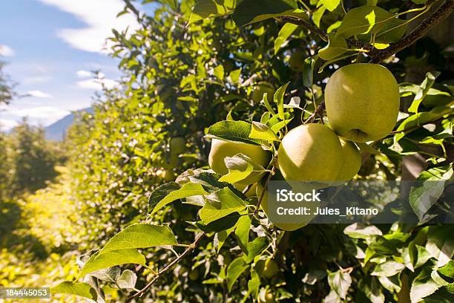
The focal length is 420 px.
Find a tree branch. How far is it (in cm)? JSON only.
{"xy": [168, 266], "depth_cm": 46.6}
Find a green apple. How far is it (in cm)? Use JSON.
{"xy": [362, 102], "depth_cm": 38.6}
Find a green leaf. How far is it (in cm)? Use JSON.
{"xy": [140, 238], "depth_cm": 43.0}
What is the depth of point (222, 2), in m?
0.453
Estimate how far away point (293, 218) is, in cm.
46.6
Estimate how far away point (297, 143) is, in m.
0.398
